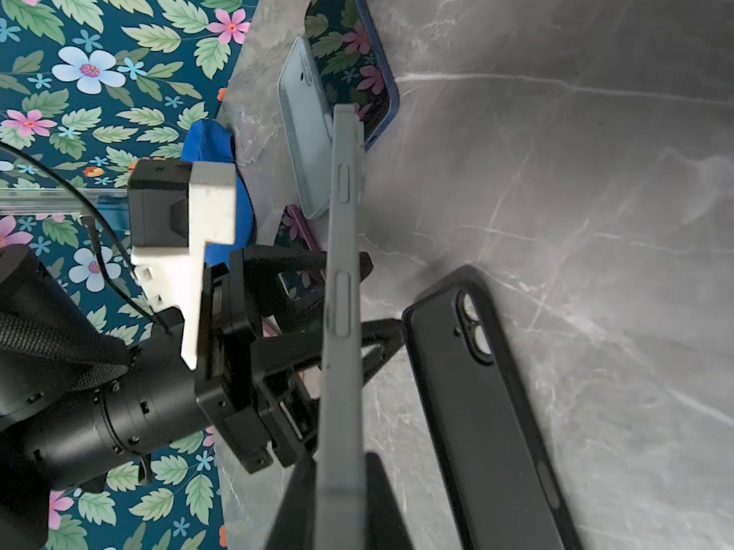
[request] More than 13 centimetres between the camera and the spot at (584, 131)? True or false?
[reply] true
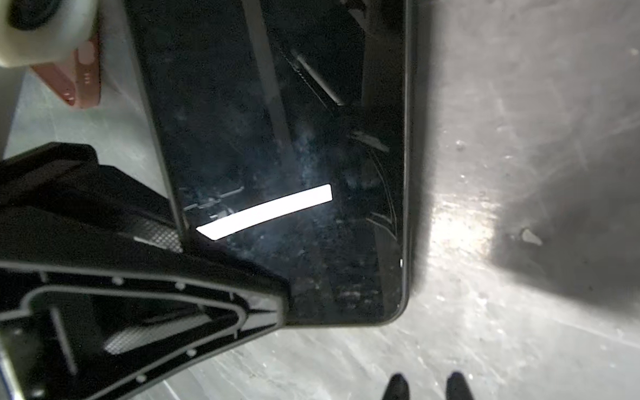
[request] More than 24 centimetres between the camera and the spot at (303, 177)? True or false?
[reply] false
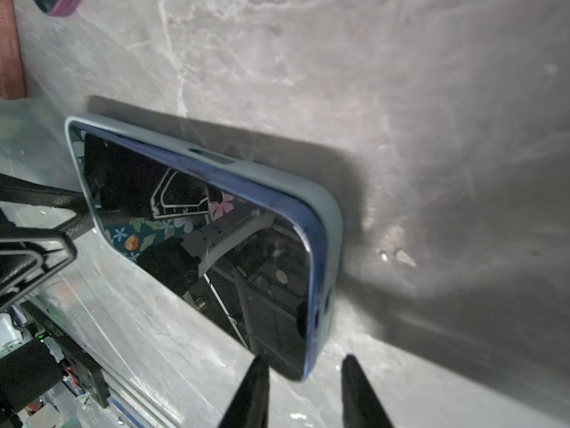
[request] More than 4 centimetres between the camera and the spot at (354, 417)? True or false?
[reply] true
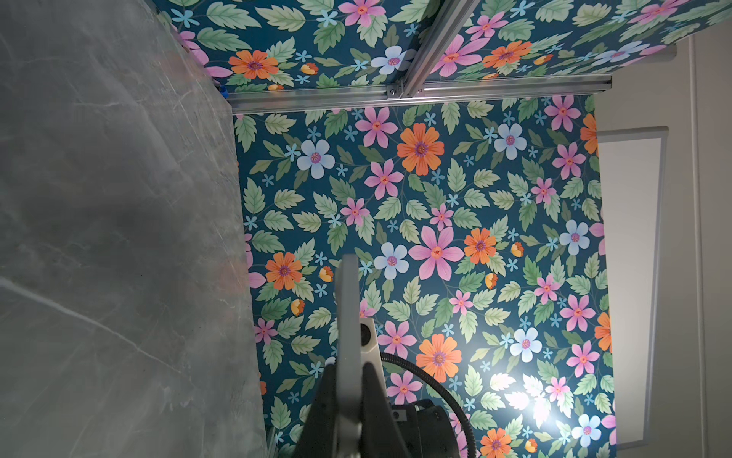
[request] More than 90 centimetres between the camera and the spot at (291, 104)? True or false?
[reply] false
